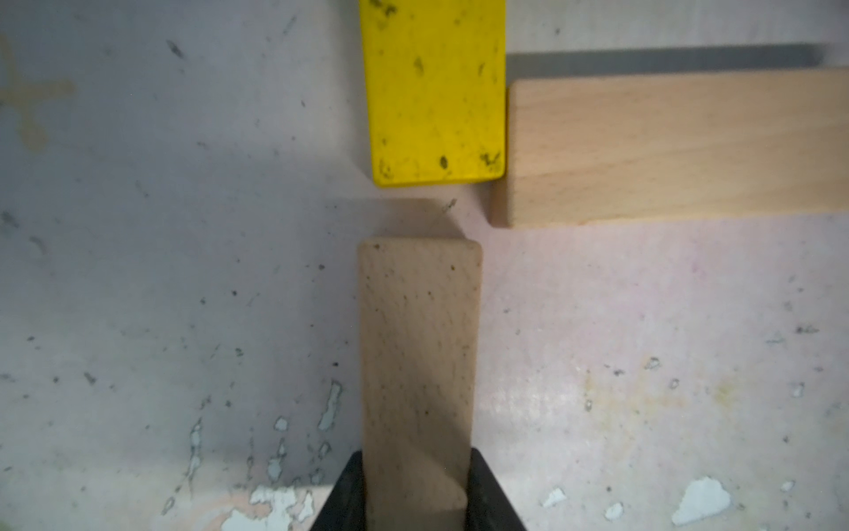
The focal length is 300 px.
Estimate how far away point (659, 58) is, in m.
0.074
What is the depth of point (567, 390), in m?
0.092
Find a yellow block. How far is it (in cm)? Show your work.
Position in the image: (431, 43)
Edge pixels: (367, 93), (505, 92)
Apparent span = sqrt((505 - 367)**2 + (93 - 92)**2) = 138 px
Real span ~ 2.9 cm
Depth = focal length * real span / apparent span = 300 * 2.9 / 138 = 6.3 cm
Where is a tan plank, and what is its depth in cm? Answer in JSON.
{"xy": [676, 146], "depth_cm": 6.8}
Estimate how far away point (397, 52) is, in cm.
6.1
